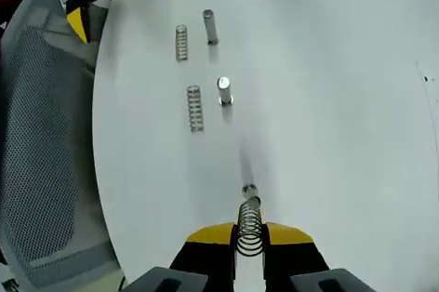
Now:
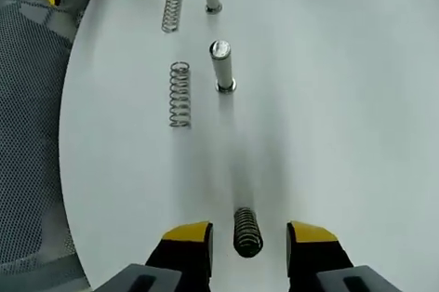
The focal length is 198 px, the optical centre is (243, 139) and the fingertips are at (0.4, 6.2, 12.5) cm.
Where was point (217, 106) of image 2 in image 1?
[221, 117]
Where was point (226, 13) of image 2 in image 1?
[223, 42]
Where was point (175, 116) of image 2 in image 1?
[191, 126]
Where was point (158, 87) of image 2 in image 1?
[174, 105]
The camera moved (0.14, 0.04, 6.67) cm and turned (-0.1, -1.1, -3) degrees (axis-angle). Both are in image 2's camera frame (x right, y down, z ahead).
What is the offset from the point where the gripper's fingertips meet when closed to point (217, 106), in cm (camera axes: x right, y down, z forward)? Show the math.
Same point in image 1: (221, 117)
Lens distortion: small
With the camera's turn undone = (221, 117) rotated by (0.1, 1.1, 3) degrees = (226, 116)
Disparity in y = 116 - 106 = 10 px
Pixels from centre = 116 - 139 = -23 px
Depth = (focal length * move down - pixels from centre * move ahead) / disparity = (198 * 0.04 - (-23) * 6.67) / 10 = (7.92 - (-153.41)) / 10 = 161.33 / 10 = 16.1 cm
Right of the camera = (x - centre x) * depth / focal length = (217 - 243) * 16.1 / 198 = -2.1 cm
Down from the camera = (y - centre y) * depth / focal length = (106 - 139) * 16.1 / 198 = -2.7 cm
Offset = (right, down, depth) - fingertips = (-2.1, -2.7, 16.1) - (0.4, 6.2, 12.5) = (-2.5, -8.9, 3.6) cm
Is that point where the fingertips would close? no
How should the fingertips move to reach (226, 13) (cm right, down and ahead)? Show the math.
Same point in image 1: (223, 42)
Lens distortion: too large to triangulate
Depth by eye ≈ 16.4 cm
Right of the camera ≈ -1.6 cm
Down from the camera ≈ -12.3 cm
Offset = (right, down, depth) - fingertips = (-1.6, -12.3, 16.4) - (0.4, 6.2, 12.5) = (-2.0, -18.5, 3.9) cm
Is that point where the fingertips would close? no
